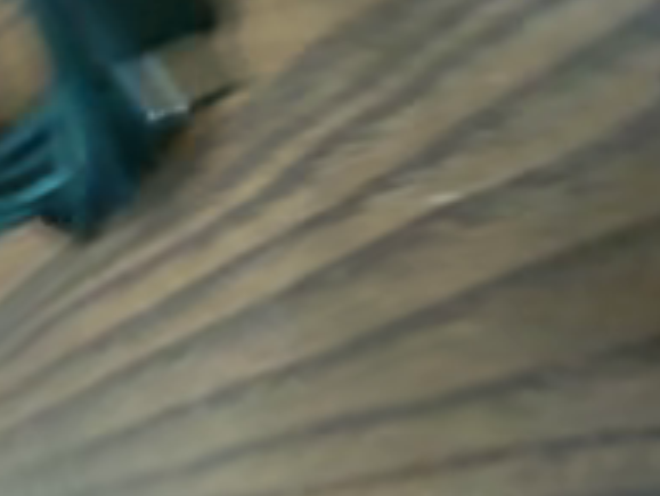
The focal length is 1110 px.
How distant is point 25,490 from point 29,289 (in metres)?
0.052

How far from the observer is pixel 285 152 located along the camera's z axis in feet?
0.456

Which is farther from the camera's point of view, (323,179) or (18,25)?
(18,25)

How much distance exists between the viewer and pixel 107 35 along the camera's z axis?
0.134m

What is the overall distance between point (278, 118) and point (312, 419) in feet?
0.141

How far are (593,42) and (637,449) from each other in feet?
0.141

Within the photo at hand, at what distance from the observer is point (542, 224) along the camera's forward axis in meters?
0.121

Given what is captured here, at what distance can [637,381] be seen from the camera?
0.122 m

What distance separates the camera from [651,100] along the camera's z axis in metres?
0.108

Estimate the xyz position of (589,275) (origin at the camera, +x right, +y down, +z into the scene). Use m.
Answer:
(0.025, 0.002, 0.120)

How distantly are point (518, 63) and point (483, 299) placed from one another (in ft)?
0.092

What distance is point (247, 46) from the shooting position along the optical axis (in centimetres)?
13.6

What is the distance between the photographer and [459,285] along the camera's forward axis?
131mm

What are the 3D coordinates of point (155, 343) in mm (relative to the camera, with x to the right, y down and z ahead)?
(-27, 15, 173)

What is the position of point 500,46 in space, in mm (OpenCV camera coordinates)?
(16, -20, 115)

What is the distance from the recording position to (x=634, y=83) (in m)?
0.109

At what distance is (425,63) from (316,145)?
1.9 cm

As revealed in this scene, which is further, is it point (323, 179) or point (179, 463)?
point (179, 463)

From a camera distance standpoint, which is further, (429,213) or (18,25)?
(18,25)

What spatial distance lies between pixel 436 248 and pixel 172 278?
0.048 meters

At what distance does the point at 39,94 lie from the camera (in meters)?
0.167
